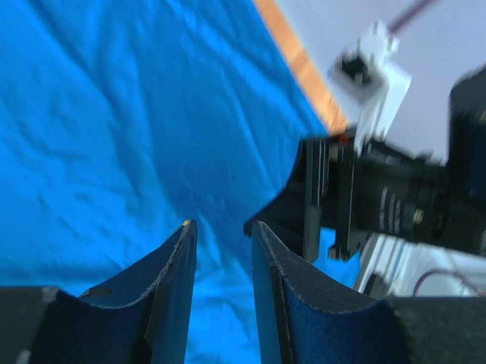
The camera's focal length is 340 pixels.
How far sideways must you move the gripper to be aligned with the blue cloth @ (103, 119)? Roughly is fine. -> 11 centimetres to the left.
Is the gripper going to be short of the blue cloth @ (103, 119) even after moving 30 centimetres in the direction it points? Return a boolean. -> False
